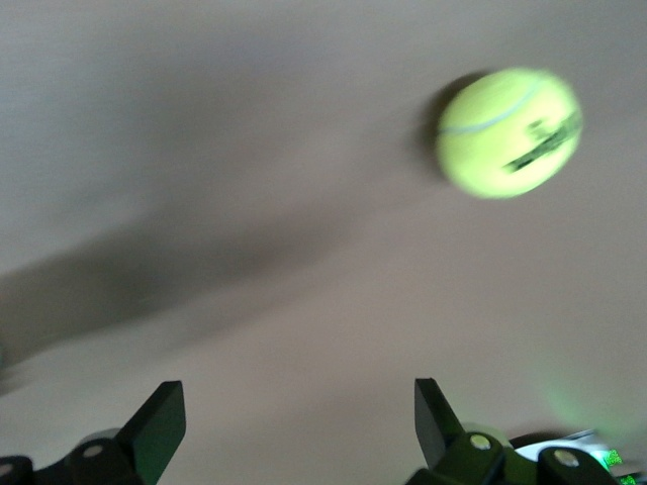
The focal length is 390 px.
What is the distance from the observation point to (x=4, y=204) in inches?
9.74

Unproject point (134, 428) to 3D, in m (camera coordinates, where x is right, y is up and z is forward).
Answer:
(-0.056, -0.055, 0.115)

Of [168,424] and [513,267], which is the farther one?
[513,267]

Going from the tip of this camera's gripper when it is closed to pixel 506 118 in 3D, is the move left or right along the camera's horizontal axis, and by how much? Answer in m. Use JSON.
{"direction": "right", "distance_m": 0.100}

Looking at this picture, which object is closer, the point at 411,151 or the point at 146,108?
the point at 146,108

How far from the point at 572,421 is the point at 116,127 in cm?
58.5

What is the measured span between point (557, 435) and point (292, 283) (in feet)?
1.451

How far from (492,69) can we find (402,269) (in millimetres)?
154

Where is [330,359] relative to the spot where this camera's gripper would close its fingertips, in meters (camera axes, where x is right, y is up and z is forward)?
(0.015, -0.049, 0.204)

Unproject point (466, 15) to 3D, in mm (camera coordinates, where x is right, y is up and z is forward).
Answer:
(77, 126, 213)

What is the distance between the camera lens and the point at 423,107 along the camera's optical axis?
240mm

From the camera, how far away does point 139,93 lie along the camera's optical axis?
0.218 m

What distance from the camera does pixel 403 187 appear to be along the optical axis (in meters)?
0.270

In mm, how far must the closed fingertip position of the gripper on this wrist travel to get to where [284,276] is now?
146

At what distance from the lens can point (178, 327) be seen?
324 mm

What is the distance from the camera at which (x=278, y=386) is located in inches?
15.07

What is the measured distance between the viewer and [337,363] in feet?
1.219

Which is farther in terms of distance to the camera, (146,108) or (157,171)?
(157,171)

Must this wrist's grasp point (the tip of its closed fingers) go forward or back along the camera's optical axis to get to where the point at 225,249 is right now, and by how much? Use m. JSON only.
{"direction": "forward", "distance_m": 0.121}

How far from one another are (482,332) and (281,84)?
28.7 centimetres

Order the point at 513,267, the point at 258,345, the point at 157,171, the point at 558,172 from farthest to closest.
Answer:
1. the point at 258,345
2. the point at 513,267
3. the point at 558,172
4. the point at 157,171

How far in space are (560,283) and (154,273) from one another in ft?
1.108

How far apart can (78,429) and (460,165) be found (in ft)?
1.427

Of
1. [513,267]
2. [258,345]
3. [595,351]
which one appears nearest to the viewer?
[513,267]

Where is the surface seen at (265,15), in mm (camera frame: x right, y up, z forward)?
(-32, 120, 203)

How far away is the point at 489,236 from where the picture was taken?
30.3 centimetres

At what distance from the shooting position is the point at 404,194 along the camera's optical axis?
0.897ft
